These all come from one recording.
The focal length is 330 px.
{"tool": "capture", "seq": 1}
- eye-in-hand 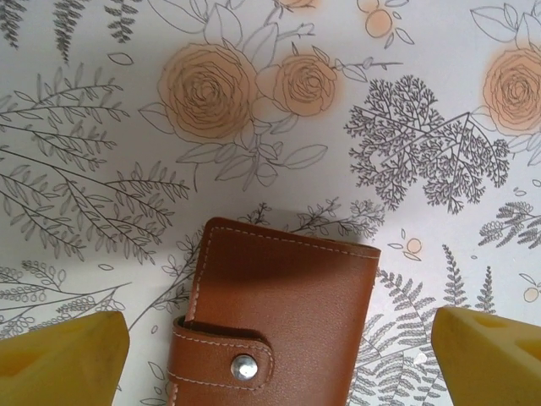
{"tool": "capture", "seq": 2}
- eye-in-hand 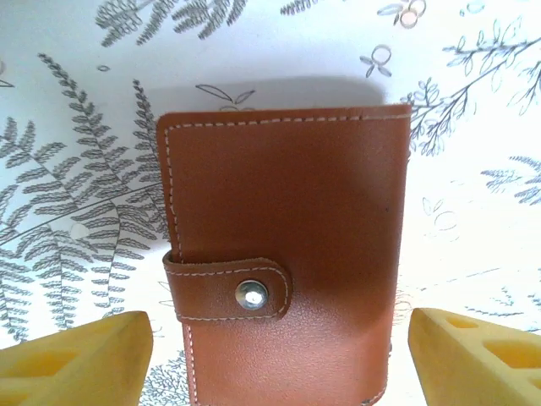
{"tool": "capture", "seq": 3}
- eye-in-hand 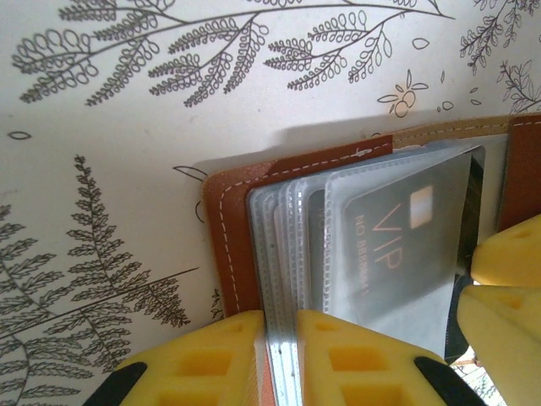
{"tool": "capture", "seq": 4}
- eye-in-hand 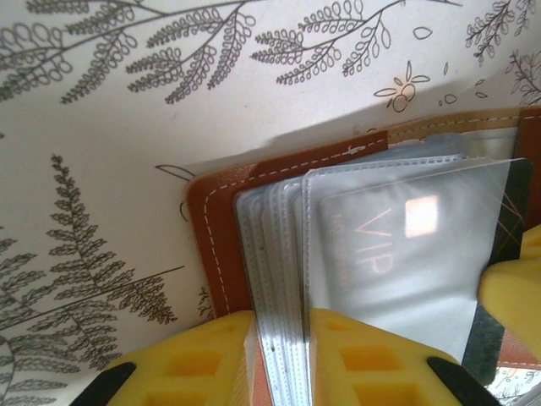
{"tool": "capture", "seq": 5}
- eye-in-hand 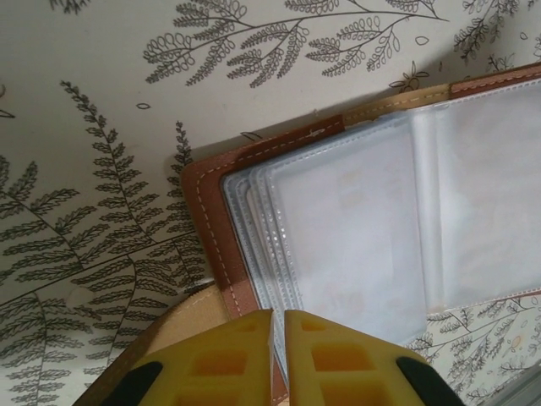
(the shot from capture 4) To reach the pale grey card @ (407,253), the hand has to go right.
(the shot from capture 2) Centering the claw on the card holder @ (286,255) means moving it 2 mm right and 16 mm up.
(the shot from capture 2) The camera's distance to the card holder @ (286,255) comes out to 97 mm.
